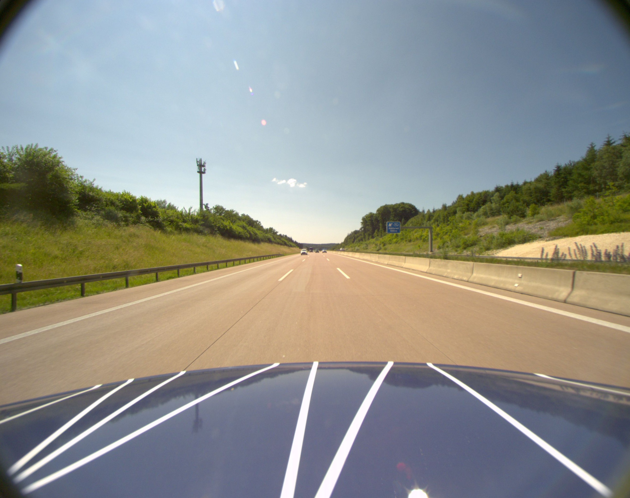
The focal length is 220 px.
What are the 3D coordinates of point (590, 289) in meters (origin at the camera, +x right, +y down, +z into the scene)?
(6.40, 0.88, 5.15)

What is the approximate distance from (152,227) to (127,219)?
10.8 feet

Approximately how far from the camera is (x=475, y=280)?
8775mm

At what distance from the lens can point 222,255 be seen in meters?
30.9

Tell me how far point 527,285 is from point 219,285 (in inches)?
474

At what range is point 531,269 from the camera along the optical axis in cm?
698

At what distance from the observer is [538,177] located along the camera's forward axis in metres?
68.5

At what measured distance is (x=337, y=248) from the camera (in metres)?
74.5

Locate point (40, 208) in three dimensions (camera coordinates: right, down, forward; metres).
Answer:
(-23.59, -3.65, 18.95)

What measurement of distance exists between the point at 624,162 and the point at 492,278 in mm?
66230

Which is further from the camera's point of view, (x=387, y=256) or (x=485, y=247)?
(x=485, y=247)

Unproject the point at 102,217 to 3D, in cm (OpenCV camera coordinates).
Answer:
(-1986, -311, 2058)

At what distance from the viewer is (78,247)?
14.3m

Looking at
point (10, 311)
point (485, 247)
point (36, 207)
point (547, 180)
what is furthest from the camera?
point (547, 180)

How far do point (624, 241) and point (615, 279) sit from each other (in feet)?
105

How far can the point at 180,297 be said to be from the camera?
8.31 meters

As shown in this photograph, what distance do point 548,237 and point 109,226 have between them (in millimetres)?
54959

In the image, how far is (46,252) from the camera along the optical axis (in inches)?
484

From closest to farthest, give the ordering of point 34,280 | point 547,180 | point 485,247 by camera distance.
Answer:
point 34,280 < point 485,247 < point 547,180

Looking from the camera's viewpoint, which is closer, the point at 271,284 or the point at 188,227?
the point at 271,284

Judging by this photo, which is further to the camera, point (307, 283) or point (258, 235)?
point (258, 235)

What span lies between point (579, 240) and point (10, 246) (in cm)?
5114

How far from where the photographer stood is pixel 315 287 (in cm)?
957
